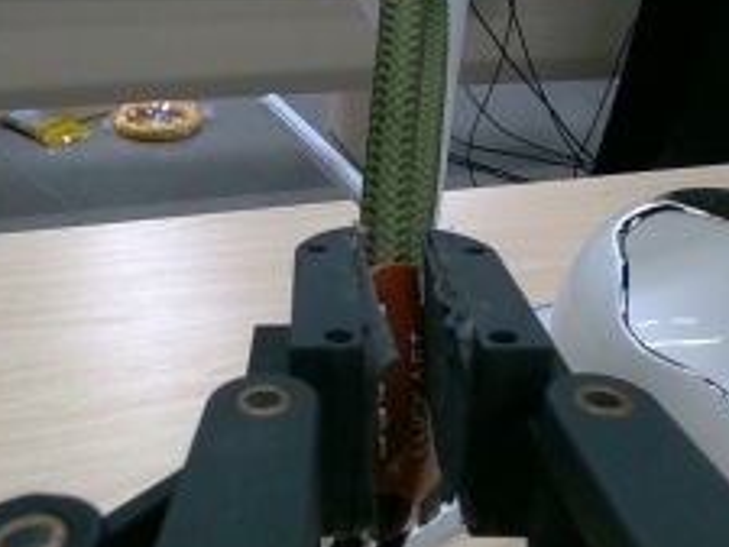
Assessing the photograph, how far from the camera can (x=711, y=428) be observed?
0.786ft

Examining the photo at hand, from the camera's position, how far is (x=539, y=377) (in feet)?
0.258

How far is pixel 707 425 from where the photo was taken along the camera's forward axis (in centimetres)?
23.9

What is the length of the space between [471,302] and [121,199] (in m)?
1.807

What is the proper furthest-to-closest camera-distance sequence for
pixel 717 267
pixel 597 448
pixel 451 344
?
pixel 717 267
pixel 451 344
pixel 597 448

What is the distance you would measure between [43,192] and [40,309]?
1533 mm

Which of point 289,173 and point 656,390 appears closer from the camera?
point 656,390

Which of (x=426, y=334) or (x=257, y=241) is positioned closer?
(x=426, y=334)

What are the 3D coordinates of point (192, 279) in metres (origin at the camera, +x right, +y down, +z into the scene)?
(-0.104, 0.004, 0.422)

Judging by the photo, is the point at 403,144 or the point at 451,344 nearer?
the point at 451,344

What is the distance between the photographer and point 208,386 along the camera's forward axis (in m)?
0.346

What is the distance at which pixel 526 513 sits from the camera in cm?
8.3

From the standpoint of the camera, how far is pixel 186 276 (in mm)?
426

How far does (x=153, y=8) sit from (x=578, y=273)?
131.6 centimetres

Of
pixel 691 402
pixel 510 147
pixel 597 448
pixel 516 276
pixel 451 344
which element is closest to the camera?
pixel 597 448

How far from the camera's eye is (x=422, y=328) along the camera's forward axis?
107mm

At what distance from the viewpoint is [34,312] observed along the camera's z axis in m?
0.381

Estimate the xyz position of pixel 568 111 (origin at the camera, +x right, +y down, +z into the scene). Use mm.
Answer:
(539, -431, 1867)

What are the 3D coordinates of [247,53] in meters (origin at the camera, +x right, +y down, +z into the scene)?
(-0.254, -0.479, 1.496)

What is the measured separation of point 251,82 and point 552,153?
90.1cm

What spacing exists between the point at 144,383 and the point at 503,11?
152.5 cm

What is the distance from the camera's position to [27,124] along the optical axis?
2045mm

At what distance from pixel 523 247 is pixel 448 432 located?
1.404ft
